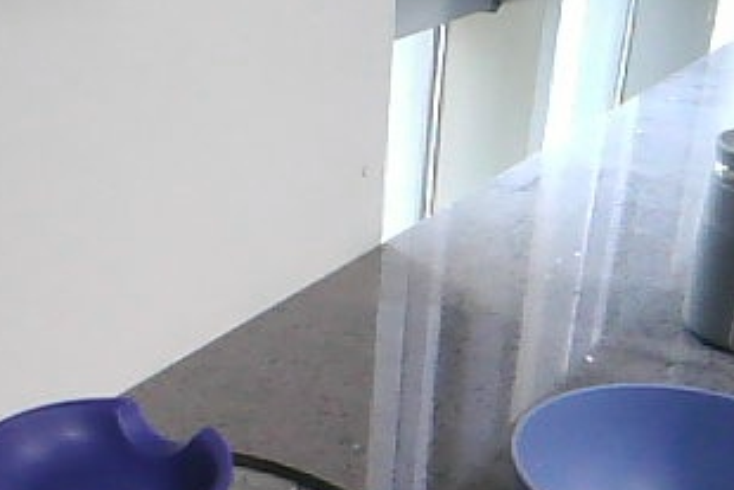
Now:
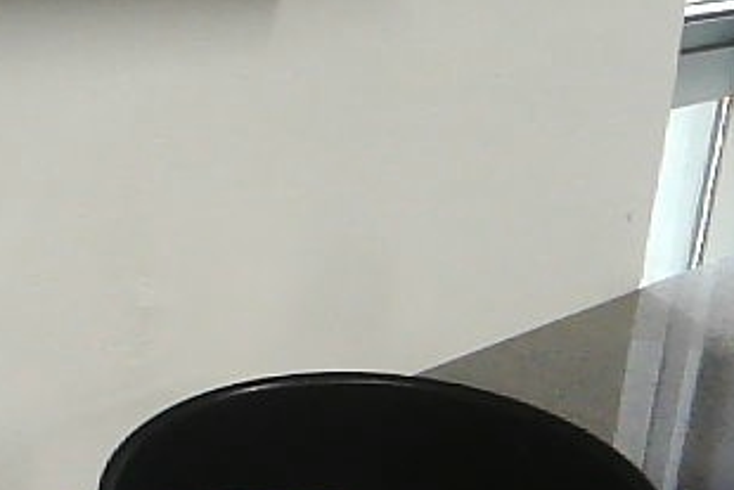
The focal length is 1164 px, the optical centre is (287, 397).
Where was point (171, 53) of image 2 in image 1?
out of view
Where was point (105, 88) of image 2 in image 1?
out of view
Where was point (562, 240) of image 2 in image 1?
[299, 206]
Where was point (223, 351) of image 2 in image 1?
out of view
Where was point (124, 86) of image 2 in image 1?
out of view
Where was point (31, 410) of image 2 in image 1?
out of view
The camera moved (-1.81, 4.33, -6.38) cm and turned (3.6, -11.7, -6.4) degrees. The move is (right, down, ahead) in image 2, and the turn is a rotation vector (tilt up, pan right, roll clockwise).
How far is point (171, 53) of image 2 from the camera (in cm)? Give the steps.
Match in image 1: out of view, so can't triangulate
Depth by eye ≈ 54.6 cm
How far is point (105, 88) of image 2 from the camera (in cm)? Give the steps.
Match in image 1: out of view, so can't triangulate
Depth by eye ≈ 53.0 cm
